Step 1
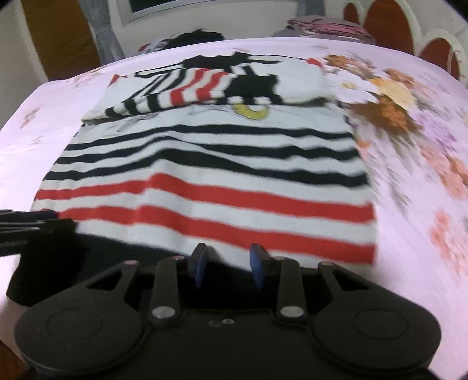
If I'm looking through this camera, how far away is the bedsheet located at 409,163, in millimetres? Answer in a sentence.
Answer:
By my estimate, the bedsheet located at 409,163 is 200mm from the camera.
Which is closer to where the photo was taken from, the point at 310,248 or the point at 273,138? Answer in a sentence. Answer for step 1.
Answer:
From the camera's viewpoint, the closer of the point at 310,248 and the point at 273,138 is the point at 310,248.
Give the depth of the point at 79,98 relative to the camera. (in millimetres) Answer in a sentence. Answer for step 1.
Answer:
The z-distance from the camera to the point at 79,98 is 442mm.
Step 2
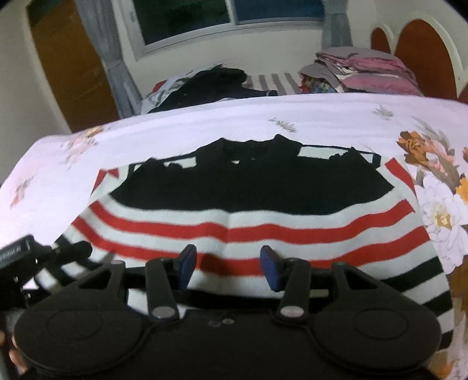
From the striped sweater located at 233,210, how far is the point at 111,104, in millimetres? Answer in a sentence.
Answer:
The estimated distance from the point at 111,104 to the striped sweater located at 233,210 is 2132mm.
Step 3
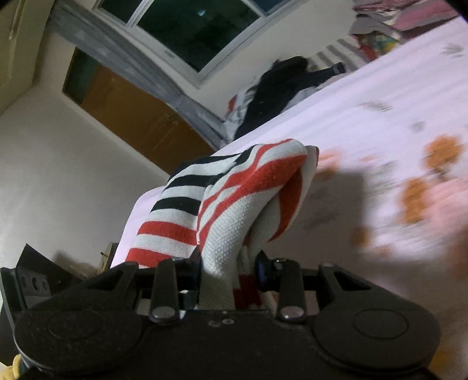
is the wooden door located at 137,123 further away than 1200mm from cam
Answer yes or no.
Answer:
Yes.
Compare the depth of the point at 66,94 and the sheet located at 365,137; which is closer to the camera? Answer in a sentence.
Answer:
Comparing how far the point at 66,94 and the sheet located at 365,137 are from the camera, the nearer is the sheet located at 365,137.
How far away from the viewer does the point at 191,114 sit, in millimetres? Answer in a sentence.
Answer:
The point at 191,114 lies at roughly 1862mm from the camera.
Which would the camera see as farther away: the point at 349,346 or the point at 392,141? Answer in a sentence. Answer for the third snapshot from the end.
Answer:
As for the point at 349,346 and the point at 392,141, the farther away is the point at 392,141.
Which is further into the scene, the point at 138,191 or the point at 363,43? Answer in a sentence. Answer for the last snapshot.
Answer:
Of the point at 138,191 and the point at 363,43, the more distant from the viewpoint is the point at 138,191.
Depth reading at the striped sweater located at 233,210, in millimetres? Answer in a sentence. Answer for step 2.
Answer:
From where the picture was taken, the striped sweater located at 233,210 is about 230mm away.
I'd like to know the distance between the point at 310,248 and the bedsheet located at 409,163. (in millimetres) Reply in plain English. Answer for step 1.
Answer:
Straight-line distance, the point at 310,248 to the bedsheet located at 409,163: 187mm.
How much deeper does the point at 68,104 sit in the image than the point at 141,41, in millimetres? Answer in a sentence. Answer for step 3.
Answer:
Along the optical axis, the point at 68,104 lies beyond the point at 141,41 by 535mm.
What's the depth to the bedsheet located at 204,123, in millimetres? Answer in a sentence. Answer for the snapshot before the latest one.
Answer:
From where the picture was taken, the bedsheet located at 204,123 is about 421mm away.
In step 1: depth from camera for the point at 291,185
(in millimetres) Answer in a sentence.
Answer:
By my estimate, the point at 291,185 is 195mm from the camera.
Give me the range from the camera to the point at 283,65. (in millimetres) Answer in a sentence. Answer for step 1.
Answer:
Measured from the camera, the point at 283,65 is 359mm away.
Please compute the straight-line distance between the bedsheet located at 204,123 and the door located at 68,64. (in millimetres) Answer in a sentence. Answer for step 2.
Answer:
The straight-line distance between the bedsheet located at 204,123 and the door located at 68,64 is 2224mm.
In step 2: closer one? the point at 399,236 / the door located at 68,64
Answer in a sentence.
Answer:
Out of the point at 399,236 and the door located at 68,64, closest to the camera is the point at 399,236.
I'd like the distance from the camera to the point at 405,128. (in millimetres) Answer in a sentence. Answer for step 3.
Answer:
The point at 405,128 is at a depth of 200mm.
